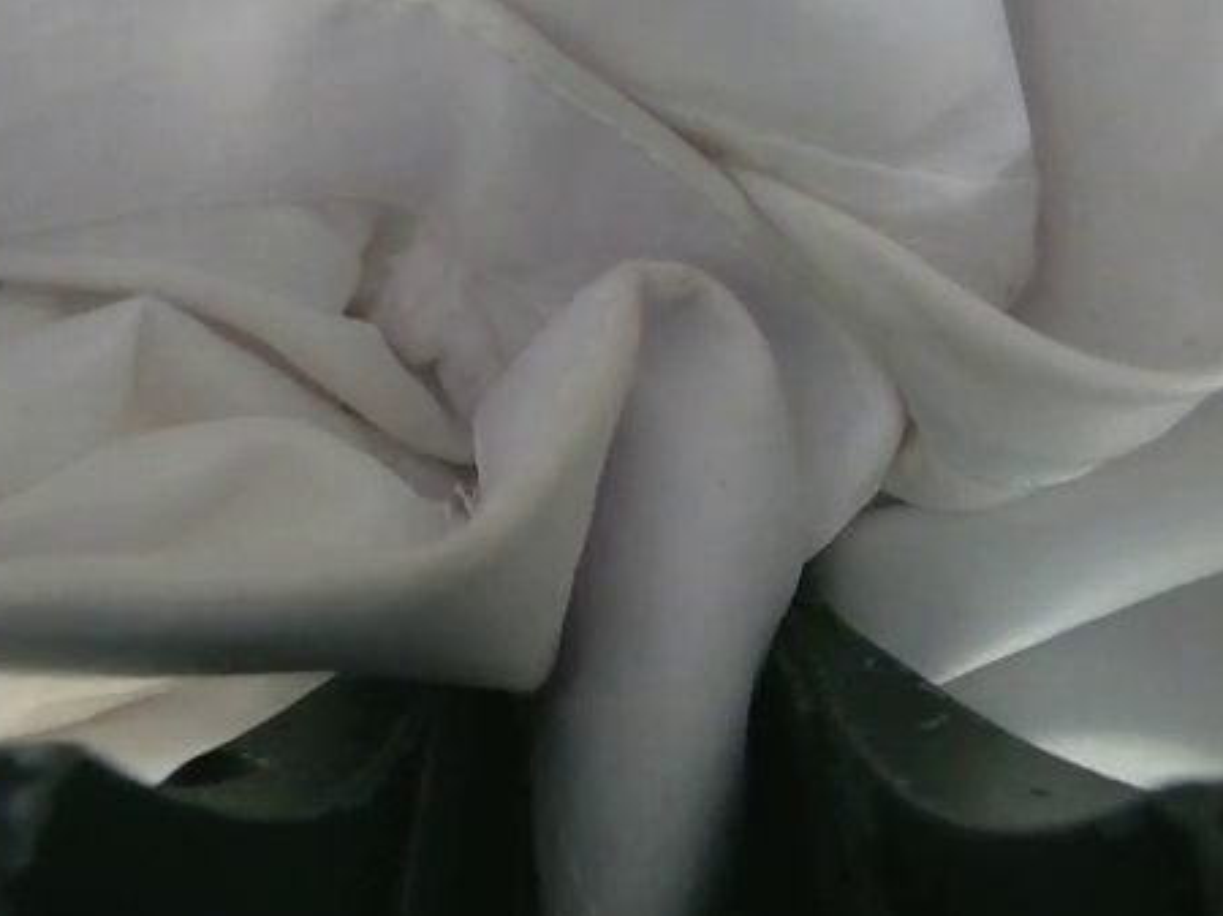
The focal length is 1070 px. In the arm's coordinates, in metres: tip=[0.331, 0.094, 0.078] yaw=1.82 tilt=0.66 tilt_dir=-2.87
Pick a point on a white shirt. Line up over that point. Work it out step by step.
White shirt: pixel (645, 406)
Spot straight below the gripper: (637, 570)
Offset right in the picture ≈ 0.003 m
Offset up in the picture ≈ 0.030 m
Picture right, in the arm's axes = (cos(yaw), sin(yaw)) = (cos(1.82), sin(1.82)) = (-0.247, 0.969)
Picture up, in the arm's axes = (-sin(yaw), cos(yaw)) = (-0.969, -0.247)
Move = offset right × picture right + offset up × picture up = 0.003 × (-0.247, 0.969) + 0.030 × (-0.969, -0.247) = (-0.030, -0.005) m
New position = tip + move = (0.331, 0.094) + (-0.030, -0.005) = (0.301, 0.089) m
Distance to move = √((-0.030)² + (-0.005)²) = 0.030 m
Lined up already (within 0.02 m)? 0.030 ≥ 0.02, so no
